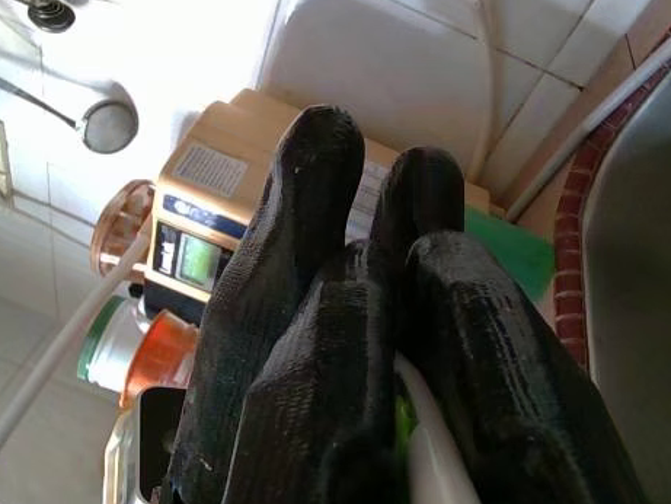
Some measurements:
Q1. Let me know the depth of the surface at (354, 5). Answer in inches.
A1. Approximately 19.8 in.

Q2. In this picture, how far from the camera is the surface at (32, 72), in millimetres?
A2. The surface at (32, 72) sits about 655 mm away.

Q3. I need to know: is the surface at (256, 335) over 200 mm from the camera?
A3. no

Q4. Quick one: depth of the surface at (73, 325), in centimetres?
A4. 50.3 cm from the camera.

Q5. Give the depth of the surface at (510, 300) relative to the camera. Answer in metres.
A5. It's roughly 0.068 m from the lens.

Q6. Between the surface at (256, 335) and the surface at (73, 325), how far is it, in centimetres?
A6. ~45.8 cm

